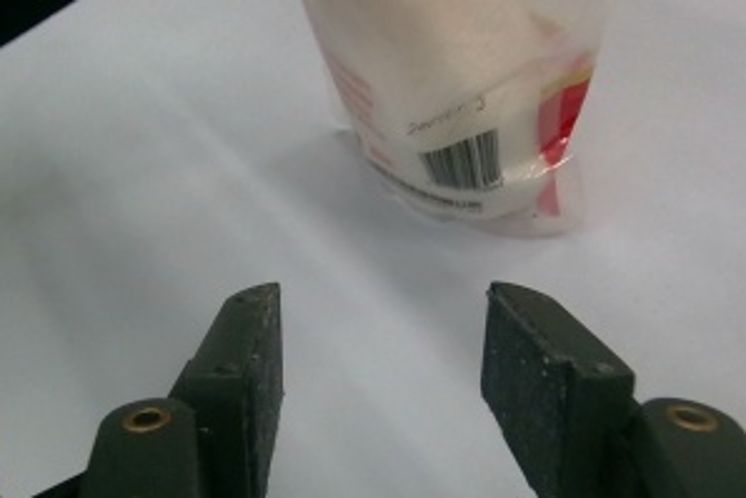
Can you estimate how wide the barcode label at column 461, row 166 actually is, in cm?
I'd say 2.1 cm.
